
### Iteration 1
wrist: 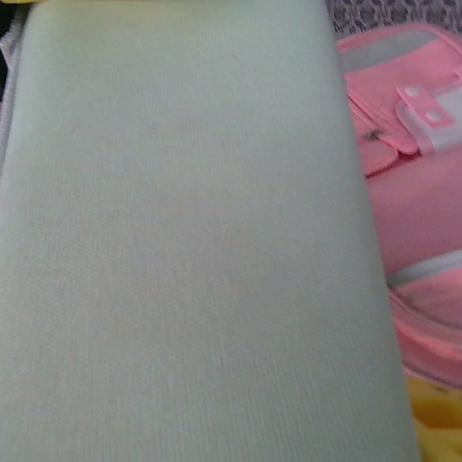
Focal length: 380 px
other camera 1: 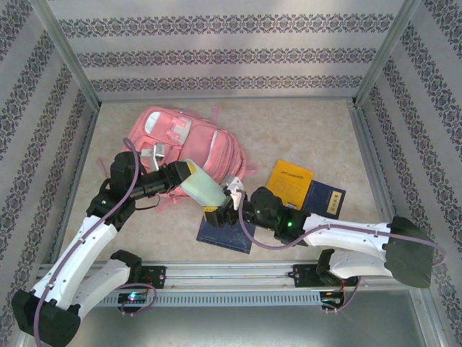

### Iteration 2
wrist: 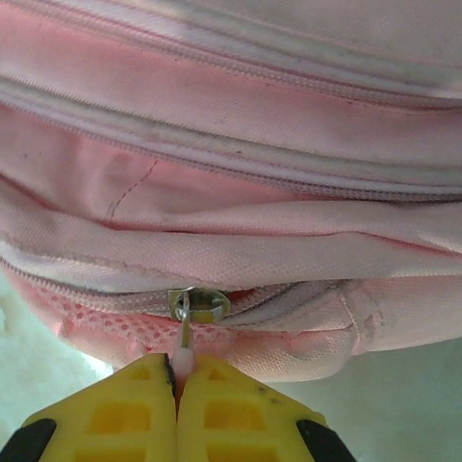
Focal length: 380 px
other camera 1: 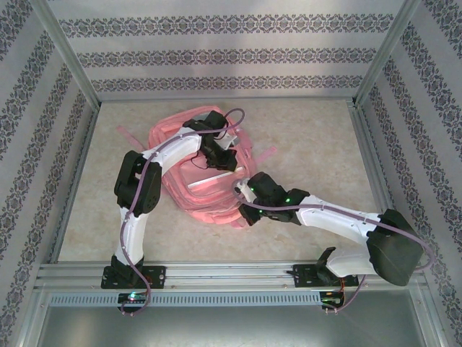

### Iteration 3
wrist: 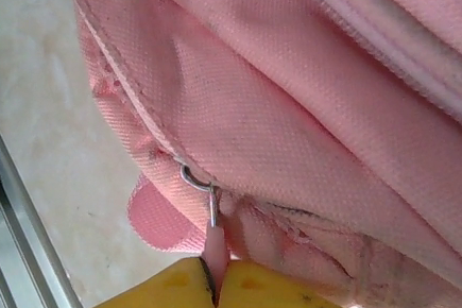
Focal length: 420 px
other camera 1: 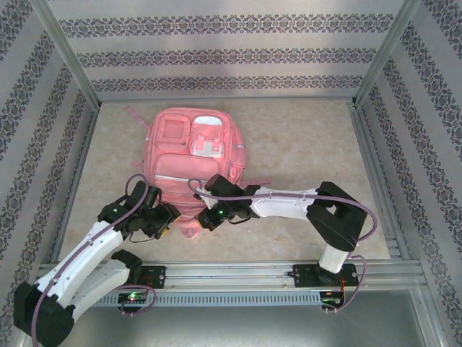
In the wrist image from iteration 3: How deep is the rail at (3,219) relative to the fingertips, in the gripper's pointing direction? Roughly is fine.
About 11 centimetres.
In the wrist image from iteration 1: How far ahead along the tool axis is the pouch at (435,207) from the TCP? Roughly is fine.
18 centimetres more.
